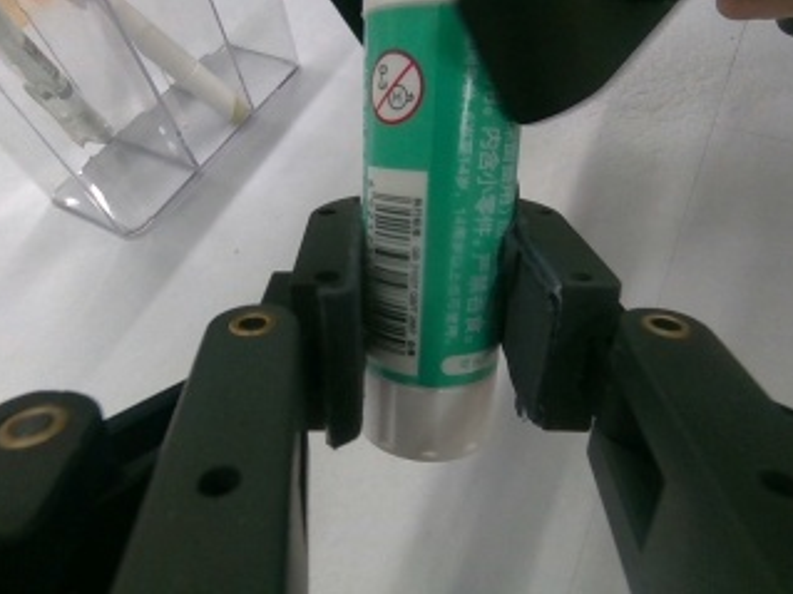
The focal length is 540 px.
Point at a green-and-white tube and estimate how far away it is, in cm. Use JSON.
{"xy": [438, 127], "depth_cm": 7.2}
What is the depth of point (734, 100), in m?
0.229
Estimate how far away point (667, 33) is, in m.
0.259
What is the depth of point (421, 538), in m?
0.150
